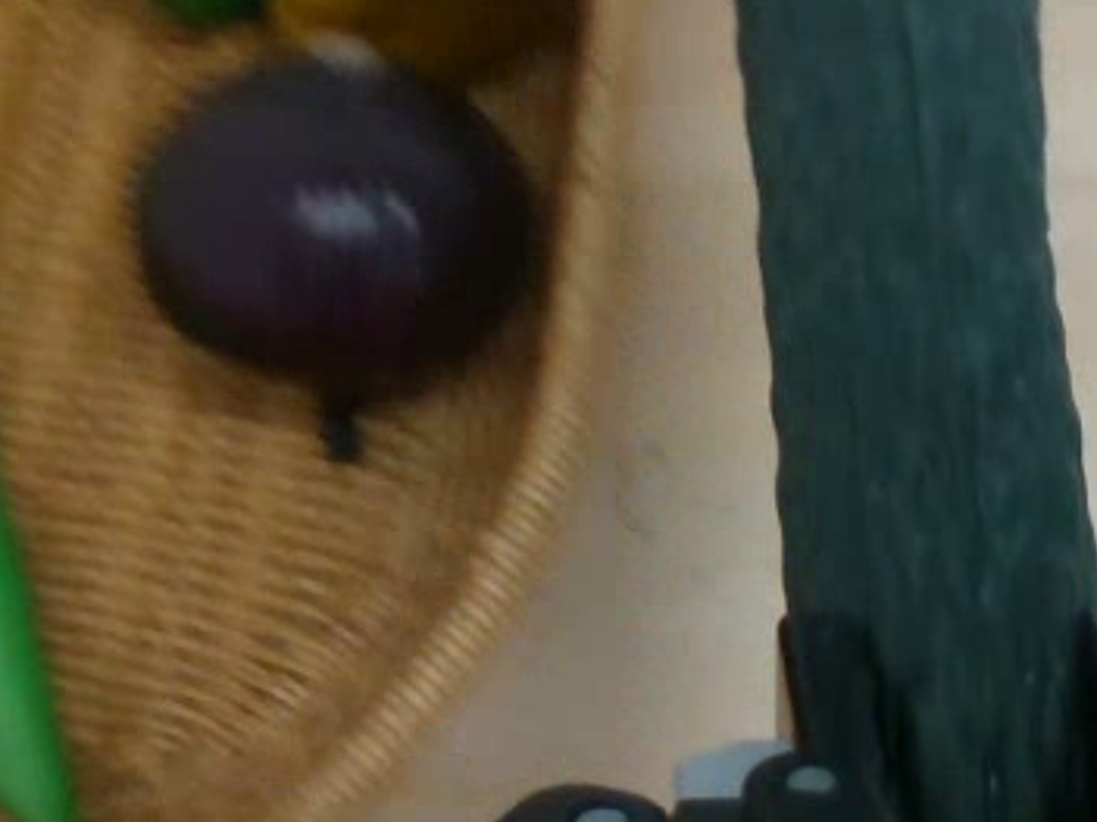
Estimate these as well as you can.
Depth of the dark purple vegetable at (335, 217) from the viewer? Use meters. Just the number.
0.359

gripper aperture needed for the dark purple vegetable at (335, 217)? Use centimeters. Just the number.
7.2

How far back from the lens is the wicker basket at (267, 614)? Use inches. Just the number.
16.3

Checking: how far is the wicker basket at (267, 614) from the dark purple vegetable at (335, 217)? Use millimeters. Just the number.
99

